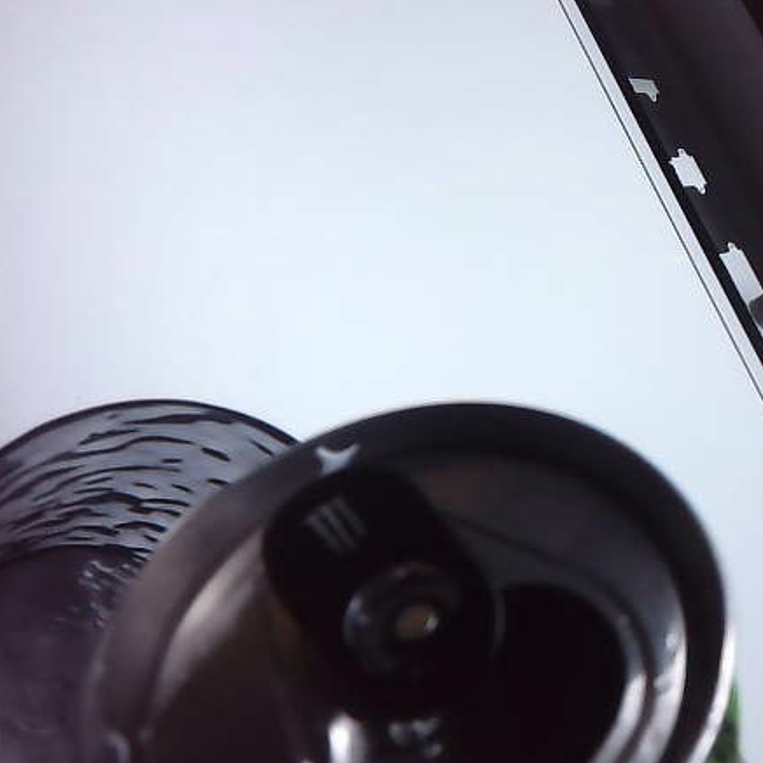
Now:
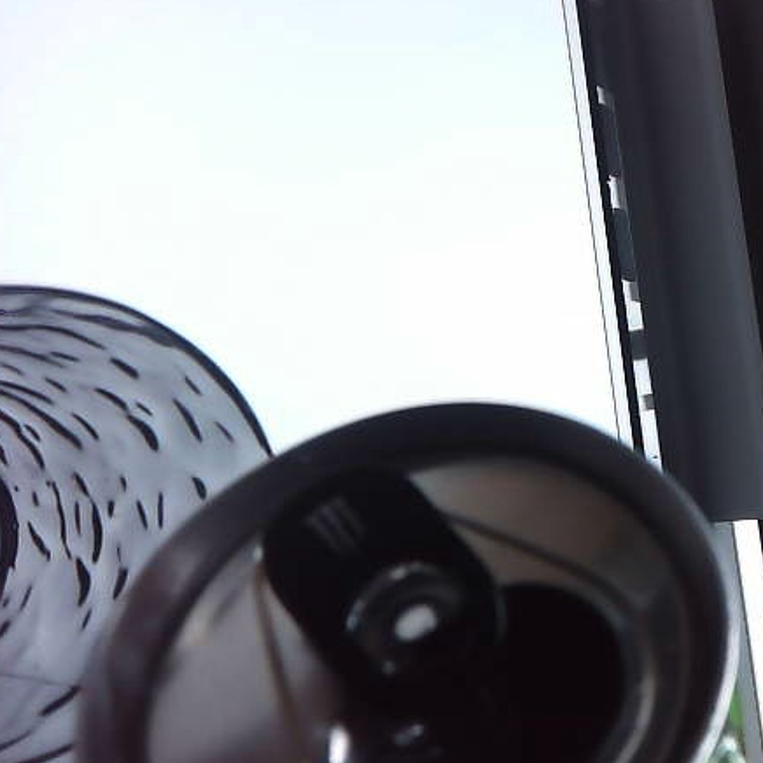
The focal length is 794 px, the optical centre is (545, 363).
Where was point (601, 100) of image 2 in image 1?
[637, 90]
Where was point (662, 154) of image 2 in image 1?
[721, 116]
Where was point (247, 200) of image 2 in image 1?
[320, 304]
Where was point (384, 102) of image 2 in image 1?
[420, 176]
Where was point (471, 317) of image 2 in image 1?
[565, 337]
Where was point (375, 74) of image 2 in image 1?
[404, 155]
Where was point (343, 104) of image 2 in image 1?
[382, 191]
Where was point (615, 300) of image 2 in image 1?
[716, 272]
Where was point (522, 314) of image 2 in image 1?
[618, 317]
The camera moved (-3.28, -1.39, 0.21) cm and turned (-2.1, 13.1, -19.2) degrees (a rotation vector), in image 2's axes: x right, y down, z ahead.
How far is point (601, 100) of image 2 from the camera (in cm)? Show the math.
Same point in image 1: (637, 90)
Lens distortion: small
Corrected for the turn = (637, 90) rotated by (2.1, -13.1, 19.2) degrees = (548, 77)
Shift in x = 548 − 601 = -53 px
Pixels from centre = 548 − 545 = 3 px
Depth = (focal length × move right − pixels from centre × move ahead) / shift = (794 × (-3.28) − 3 × 0.21) / (-53) = (-2604.32 − 0.63) / (-53) = -2604.95 / (-53) = 49.1 cm
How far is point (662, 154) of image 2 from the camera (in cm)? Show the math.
Same point in image 1: (721, 116)
Lens distortion: small
Corrected for the turn = (721, 116) rotated by (2.1, -13.1, 19.2) degrees = (615, 134)
Shift in x = 615 − 662 = -47 px
Pixels from centre = 615 − 545 = 70 px
Depth = (focal length × move right − pixels from centre × move ahead) / shift = (794 × (-3.28) − 70 × 0.21) / (-47) = (-2604.32 − 14.7) / (-47) = -2619.02 / (-47) = 55.7 cm
